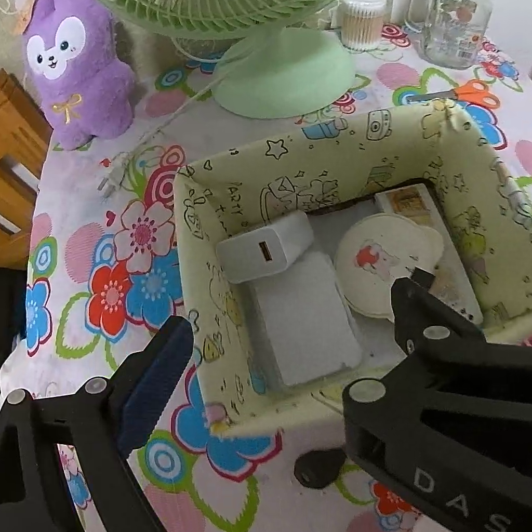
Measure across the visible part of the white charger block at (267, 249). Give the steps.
Actual span ≈ 2.9 cm
Edges: (258, 227), (277, 273)
Span in pixels = √((277 − 258)² + (273 − 227)²) = 50 px
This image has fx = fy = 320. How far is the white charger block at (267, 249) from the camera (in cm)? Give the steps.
Depth = focal length × actual span / span in pixels = 320 × 2.9 / 50 = 18.6 cm
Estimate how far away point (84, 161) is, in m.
0.318
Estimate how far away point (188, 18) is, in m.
0.181
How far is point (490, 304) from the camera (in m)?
0.199
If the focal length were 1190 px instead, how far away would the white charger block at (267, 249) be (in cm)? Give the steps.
Depth = focal length × actual span / span in pixels = 1190 × 2.9 / 50 = 69.0 cm
